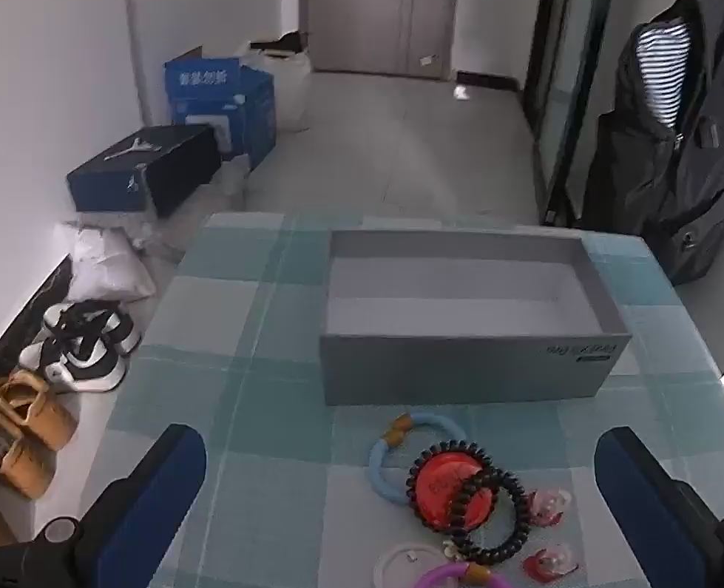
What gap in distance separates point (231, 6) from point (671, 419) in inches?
77.77

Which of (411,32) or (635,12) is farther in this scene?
(411,32)

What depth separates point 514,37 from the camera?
2024 mm

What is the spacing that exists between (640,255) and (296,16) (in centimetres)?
236.2

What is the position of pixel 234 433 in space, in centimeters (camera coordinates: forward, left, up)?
(25.5, 7.7, -8.2)

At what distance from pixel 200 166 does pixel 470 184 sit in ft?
2.658

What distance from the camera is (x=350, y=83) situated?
85.12 inches

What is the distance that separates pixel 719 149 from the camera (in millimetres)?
396

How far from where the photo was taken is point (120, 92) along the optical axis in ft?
3.453

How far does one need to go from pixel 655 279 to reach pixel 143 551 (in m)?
0.439

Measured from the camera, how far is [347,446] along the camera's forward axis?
25.3cm

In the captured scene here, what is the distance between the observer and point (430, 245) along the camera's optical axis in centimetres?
31.0

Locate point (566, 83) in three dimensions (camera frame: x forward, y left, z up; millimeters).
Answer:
(1140, -585, 625)

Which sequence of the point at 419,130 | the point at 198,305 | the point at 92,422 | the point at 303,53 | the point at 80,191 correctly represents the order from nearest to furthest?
the point at 198,305 → the point at 92,422 → the point at 80,191 → the point at 303,53 → the point at 419,130

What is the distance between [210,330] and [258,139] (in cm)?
122.6

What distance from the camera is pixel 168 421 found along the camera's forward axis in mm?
258

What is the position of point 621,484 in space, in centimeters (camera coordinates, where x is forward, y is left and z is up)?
(8.4, -5.8, -4.3)

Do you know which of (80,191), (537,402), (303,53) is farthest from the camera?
(303,53)

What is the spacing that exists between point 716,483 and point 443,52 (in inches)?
96.00

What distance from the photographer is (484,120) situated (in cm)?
184.5

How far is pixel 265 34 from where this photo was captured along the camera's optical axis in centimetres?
196.2

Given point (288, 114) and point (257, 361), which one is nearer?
point (257, 361)

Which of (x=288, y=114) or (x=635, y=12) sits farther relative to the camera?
(x=288, y=114)
